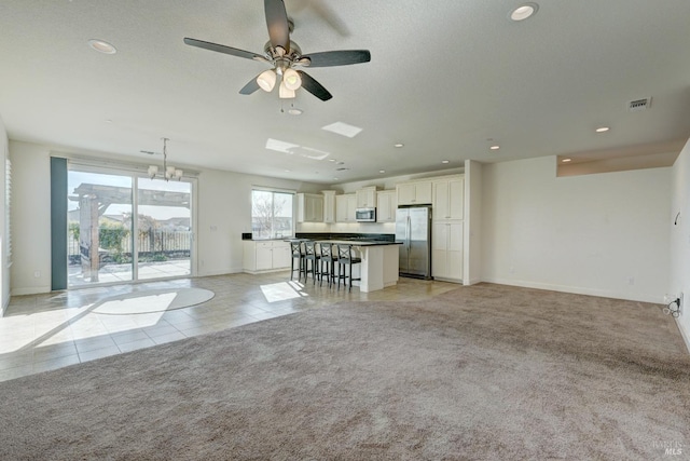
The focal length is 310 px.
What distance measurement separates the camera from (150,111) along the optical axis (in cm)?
399

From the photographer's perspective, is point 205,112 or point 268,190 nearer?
point 205,112

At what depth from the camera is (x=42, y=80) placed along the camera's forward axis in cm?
313

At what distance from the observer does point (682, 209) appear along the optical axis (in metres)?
4.07

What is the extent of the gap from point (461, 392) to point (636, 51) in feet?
10.3

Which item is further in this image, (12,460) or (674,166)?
(674,166)

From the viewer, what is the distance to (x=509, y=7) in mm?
2053

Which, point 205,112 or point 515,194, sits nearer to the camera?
point 205,112

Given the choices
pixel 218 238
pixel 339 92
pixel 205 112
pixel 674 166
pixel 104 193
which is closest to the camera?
pixel 339 92

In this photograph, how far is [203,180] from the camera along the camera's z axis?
25.7 feet

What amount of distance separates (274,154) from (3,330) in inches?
182

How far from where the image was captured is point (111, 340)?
134 inches

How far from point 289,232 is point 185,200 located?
321cm

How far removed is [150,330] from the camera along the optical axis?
3730 millimetres

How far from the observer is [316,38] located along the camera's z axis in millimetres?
2416

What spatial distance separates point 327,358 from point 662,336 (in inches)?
161

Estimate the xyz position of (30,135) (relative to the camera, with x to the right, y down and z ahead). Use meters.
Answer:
(-5.29, -1.60, 5.17)

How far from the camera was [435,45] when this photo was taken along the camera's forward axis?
248cm

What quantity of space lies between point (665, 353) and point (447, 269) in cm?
426

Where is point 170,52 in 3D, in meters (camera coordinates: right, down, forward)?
(-1.48, -1.52, 2.62)

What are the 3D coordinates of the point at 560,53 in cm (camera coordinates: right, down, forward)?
(182, -150, 260)

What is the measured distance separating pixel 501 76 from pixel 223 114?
10.9 feet

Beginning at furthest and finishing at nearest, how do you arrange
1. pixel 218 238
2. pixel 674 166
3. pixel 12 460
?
pixel 218 238 → pixel 674 166 → pixel 12 460
